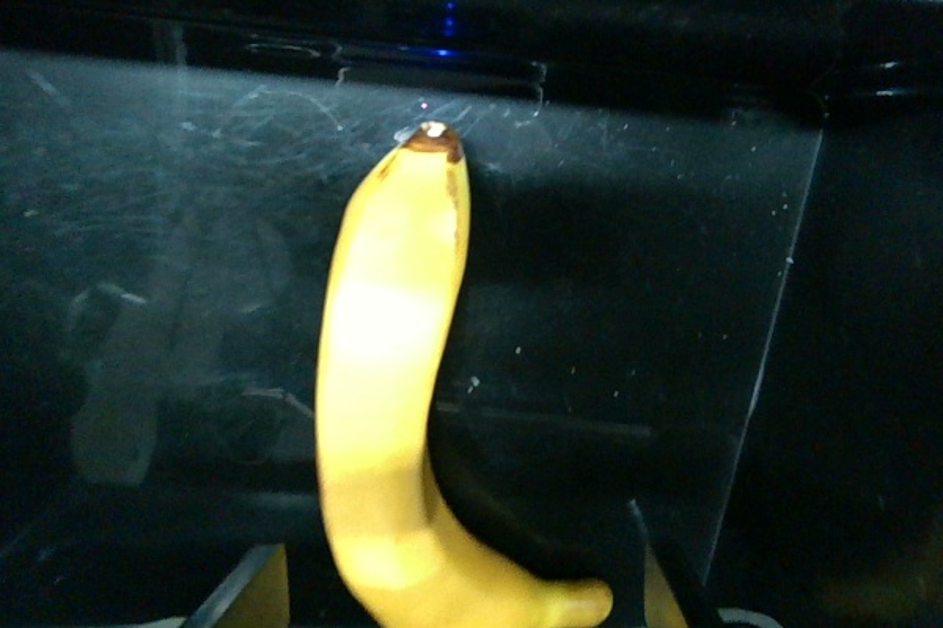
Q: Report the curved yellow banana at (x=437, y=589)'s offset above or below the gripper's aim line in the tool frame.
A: Down by 2.6cm.
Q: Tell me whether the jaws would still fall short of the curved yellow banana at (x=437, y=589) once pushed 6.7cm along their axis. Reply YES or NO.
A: NO.
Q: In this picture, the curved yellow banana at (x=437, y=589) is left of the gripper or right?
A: left
